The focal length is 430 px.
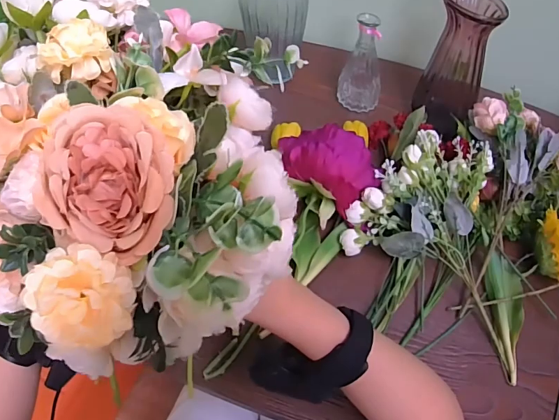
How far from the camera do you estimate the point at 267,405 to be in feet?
1.317

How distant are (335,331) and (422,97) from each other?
1.504 ft

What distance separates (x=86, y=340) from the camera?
0.143m

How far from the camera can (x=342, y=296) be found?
46.5cm

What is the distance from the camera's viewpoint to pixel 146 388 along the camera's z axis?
1055 mm

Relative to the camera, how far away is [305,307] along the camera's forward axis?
0.278 meters

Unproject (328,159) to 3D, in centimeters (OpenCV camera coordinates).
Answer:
(5.6, -5.5, 48.2)

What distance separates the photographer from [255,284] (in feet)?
0.749

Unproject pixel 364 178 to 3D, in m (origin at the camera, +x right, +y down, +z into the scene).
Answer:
(0.099, -0.034, 0.487)

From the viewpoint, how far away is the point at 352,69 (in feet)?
1.973

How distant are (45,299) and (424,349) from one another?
41.0cm

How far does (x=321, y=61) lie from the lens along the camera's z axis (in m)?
0.719

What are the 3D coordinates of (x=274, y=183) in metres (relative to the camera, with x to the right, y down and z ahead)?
(-0.002, -0.012, 0.191)

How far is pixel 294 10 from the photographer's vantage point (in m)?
0.552
